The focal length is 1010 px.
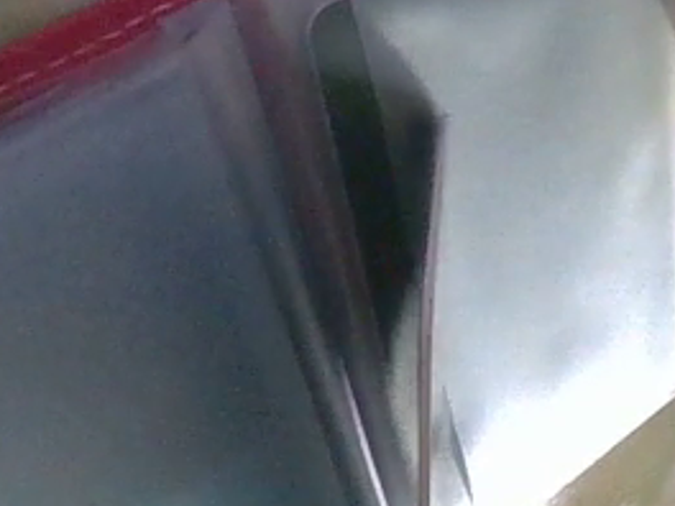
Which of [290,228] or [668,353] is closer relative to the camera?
[290,228]

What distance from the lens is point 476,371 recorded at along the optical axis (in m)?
0.14

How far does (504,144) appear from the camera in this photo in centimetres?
12.7

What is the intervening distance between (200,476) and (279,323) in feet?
0.07

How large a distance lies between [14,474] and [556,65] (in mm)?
80

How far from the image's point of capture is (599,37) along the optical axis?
5.15 inches

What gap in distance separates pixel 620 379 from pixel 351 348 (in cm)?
5.8

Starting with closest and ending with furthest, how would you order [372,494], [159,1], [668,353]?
[159,1] → [372,494] → [668,353]

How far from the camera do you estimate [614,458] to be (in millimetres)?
183

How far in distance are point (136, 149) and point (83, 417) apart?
1.14 inches

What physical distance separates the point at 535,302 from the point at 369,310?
3.0cm

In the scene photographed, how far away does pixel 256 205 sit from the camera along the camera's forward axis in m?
0.11

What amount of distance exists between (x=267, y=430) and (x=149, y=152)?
3.9 centimetres

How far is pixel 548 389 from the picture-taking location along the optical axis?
5.91 inches

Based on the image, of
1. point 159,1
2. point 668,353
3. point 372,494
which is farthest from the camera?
point 668,353

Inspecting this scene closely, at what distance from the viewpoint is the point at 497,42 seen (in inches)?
4.77

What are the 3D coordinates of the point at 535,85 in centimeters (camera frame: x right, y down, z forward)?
(2.5, -2.1, 12.7)

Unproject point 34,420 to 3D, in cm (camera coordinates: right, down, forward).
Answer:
(-3.0, 1.7, 10.4)

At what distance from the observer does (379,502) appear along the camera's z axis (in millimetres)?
138

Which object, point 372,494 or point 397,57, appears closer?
point 397,57

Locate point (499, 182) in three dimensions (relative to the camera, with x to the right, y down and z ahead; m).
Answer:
(0.021, -0.009, 0.128)

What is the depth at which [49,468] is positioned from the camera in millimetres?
107

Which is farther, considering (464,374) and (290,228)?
(464,374)
